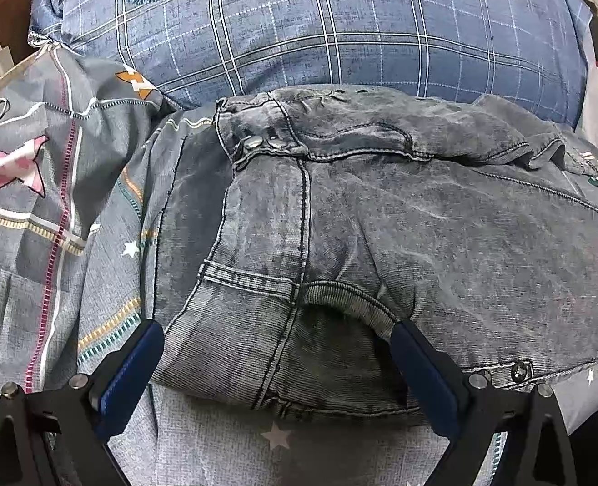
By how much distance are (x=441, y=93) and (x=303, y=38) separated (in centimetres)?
25.6

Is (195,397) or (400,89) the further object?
(400,89)

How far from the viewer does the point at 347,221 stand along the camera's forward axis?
17.0cm

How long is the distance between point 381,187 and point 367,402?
0.472ft

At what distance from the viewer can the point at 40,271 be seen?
5.76 inches

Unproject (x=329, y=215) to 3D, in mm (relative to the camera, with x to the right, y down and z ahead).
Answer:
(19, -17, 173)

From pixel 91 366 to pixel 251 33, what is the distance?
429mm

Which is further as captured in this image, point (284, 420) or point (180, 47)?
point (180, 47)

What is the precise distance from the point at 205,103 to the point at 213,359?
0.379 meters

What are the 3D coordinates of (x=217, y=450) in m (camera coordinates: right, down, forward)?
(-0.041, 0.112, 0.114)

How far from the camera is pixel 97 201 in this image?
21.3cm

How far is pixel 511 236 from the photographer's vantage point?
0.586ft

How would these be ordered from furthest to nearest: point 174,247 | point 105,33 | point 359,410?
point 105,33, point 174,247, point 359,410

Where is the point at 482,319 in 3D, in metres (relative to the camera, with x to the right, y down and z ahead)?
(0.116, 0.047, 0.143)

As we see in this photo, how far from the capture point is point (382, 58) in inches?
13.86

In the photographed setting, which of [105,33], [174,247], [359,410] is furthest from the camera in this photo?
[105,33]

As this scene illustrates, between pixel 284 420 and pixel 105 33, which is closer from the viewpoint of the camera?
pixel 284 420

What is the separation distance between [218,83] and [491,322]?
0.441 meters

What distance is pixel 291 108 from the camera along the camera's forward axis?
0.244m

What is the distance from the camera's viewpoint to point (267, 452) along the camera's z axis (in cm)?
11.6

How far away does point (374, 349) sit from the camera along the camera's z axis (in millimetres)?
135

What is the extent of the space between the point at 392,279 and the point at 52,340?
21.9 centimetres

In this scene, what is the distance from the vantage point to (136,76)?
1.022ft
